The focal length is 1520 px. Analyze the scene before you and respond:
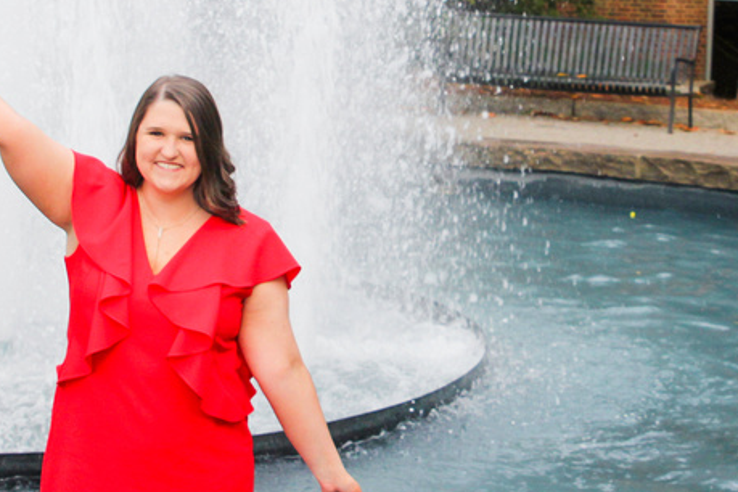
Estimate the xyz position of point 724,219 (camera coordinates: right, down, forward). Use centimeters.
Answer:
(210, -16, 893)

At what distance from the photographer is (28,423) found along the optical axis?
459 cm

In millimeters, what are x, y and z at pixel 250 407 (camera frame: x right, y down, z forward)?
(-190, 258, 2488)

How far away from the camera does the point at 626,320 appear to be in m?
6.40

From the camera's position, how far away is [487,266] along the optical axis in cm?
761

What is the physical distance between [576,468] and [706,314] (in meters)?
2.20

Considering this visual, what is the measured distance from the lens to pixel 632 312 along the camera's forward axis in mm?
6537

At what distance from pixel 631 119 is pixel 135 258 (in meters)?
10.6

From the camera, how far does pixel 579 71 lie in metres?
12.8

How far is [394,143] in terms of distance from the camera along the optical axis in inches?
428

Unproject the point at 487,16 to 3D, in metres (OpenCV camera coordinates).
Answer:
(1.04, -2.00, 13.19)

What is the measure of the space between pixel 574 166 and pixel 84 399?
762 centimetres

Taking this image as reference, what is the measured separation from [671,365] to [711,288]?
56.3 inches

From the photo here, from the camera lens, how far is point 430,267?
7.65 metres

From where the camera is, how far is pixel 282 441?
4439mm

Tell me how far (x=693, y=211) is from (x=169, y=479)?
7.14 m

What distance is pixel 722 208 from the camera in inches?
355

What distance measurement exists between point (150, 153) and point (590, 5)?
45.5 ft
